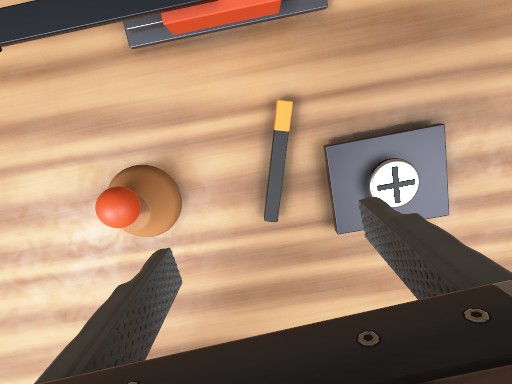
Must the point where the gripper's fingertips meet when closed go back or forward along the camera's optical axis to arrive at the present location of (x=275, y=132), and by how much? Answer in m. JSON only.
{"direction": "forward", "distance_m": 0.243}

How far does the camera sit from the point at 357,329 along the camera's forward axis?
65 mm

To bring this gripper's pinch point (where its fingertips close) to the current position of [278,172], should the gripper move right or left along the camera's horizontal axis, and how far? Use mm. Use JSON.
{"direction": "right", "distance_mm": 25}

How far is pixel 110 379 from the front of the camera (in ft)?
0.232

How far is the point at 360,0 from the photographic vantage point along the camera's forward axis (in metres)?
0.409

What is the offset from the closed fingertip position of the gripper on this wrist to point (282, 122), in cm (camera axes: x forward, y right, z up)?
(23.9, 2.9, 12.2)

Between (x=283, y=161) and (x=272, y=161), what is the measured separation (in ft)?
0.050

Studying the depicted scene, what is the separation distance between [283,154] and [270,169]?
0.089 ft

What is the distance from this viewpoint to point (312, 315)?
0.515 m

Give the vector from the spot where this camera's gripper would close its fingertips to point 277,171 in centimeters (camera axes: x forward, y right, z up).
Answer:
(25.5, 2.3, 5.8)

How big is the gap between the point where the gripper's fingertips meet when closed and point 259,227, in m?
0.298

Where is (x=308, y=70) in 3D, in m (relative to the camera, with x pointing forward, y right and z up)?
(0.429, 0.071, 0.165)

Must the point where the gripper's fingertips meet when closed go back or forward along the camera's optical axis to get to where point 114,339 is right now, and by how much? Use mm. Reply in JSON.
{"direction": "back", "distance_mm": 70}

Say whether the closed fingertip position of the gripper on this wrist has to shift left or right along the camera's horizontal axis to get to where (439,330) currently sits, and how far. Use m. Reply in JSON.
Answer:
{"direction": "right", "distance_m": 0.028}

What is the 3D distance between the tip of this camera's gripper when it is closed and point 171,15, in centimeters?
28.4

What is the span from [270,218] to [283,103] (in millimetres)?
160

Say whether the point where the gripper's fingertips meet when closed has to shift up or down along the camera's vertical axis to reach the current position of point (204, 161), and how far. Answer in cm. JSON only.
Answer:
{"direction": "up", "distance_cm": 7.4}

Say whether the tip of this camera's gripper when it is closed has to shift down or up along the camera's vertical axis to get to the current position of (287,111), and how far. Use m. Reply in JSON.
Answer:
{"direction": "up", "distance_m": 0.136}

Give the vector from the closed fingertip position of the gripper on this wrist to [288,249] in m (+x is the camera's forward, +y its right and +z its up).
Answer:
(0.305, 0.044, -0.060)

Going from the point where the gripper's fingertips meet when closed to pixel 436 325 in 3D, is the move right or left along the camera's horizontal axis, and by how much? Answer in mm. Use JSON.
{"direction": "right", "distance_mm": 28}
